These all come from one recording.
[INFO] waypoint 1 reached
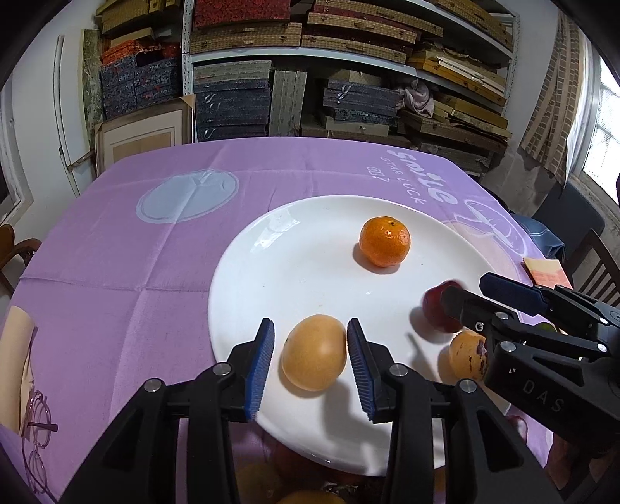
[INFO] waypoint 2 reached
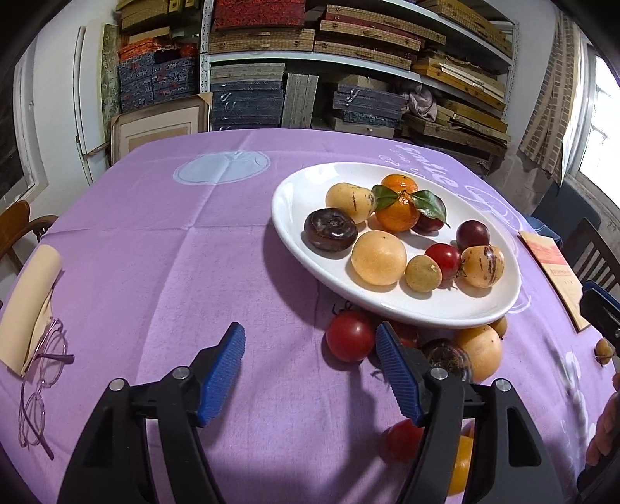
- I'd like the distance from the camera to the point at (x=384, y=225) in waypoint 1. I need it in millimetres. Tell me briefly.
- It's about 200mm away.
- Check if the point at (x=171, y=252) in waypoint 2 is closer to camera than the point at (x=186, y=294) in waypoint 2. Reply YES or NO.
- NO.
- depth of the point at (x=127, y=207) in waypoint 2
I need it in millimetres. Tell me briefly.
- The point at (x=127, y=207) in waypoint 2 sits about 253mm away.
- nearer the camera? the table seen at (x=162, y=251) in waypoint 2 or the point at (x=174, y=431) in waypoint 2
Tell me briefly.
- The point at (x=174, y=431) in waypoint 2 is closest.
